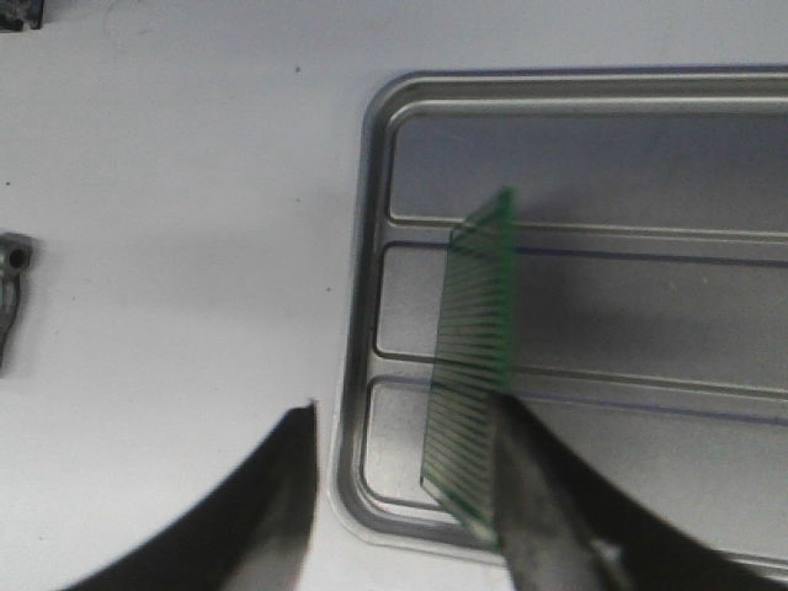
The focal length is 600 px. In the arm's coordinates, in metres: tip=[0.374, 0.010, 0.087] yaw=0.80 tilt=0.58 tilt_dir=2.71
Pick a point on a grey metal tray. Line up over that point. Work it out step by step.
Grey metal tray: pixel (649, 175)
Going straight down, the gripper lands at: (457, 425)
Gap right in the image ≈ 0.063 m
Gap up in the image ≈ 0.075 m
Image right, in the arm's axes = (cos(yaw), sin(yaw)) = (cos(0.80), sin(0.80)) = (0.697, 0.717)
Image up, in the arm's axes = (-sin(yaw), cos(yaw)) = (-0.717, 0.697)
Move = gap right * image right + gap up * image up = 0.063 * (0.697, 0.717) + 0.075 * (-0.717, 0.697) = (-0.010, 0.097) m
New position = tip + move = (0.374, 0.010) + (-0.010, 0.097) = (0.364, 0.107) m
Length of the move = sqrt((-0.010)^2 + 0.097^2) = 0.098 m
Lined up to begin with (within 0.02 m)? 0.098 >= 0.02, so no
